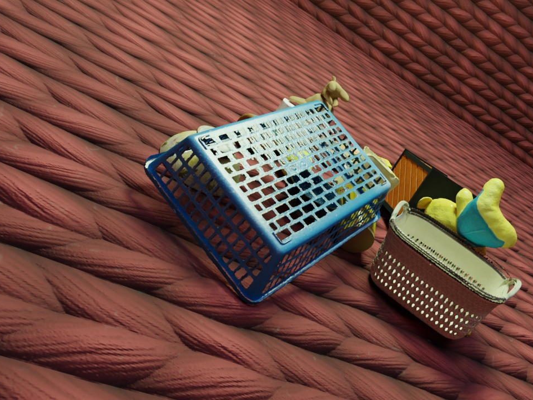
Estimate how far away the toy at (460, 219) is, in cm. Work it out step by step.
Opposite edges: (417, 207), (504, 183)
Physical span ≈ 18.2 cm
Span in the image = √((504 − 417)² + (207 − 183)²) = 90 px
Focal length ≈ 510 px
Distance = focal length × physical span ÷ span in the image = 510 × 18.2 ÷ 90 = 103.1 cm
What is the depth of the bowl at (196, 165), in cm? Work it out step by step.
Opposite edges: (176, 134), (222, 195)
Physical span ≈ 12.8 cm
Span in the image = √((222 − 176)² + (195 − 134)²) = 76 px
Distance = focal length × physical span ÷ span in the image = 510 × 12.8 ÷ 76 = 85.9 cm
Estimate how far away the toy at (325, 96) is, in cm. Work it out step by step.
Opposite edges: (289, 101), (336, 78)
Physical span ≈ 12.7 cm
Span in the image = √((336 − 289)² + (101 − 78)²) = 52 px
Distance = focal length × physical span ÷ span in the image = 510 × 12.7 ÷ 52 = 124.6 cm
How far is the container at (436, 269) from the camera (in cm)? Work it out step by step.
Opposite edges: (394, 207), (515, 294)
Physical span ≈ 27.0 cm
Span in the image = √((515 − 394)² + (294 − 207)²) = 149 px
Distance = focal length × physical span ÷ span in the image = 510 × 27.0 ÷ 149 = 92.4 cm
